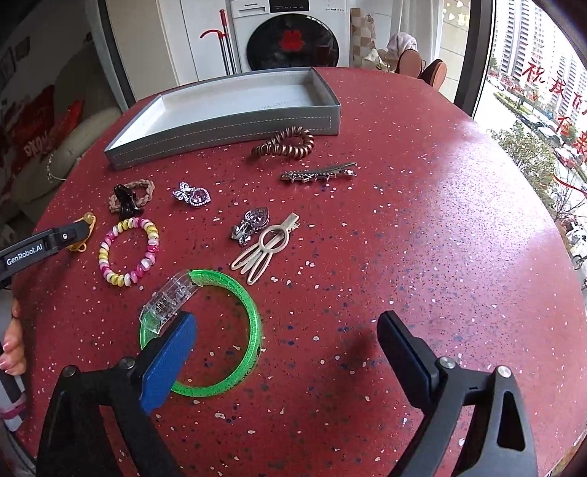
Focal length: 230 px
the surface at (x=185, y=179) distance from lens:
0.211 m
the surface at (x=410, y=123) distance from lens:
0.268 m
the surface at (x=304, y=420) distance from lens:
0.094 m
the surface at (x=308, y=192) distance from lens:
0.188 m
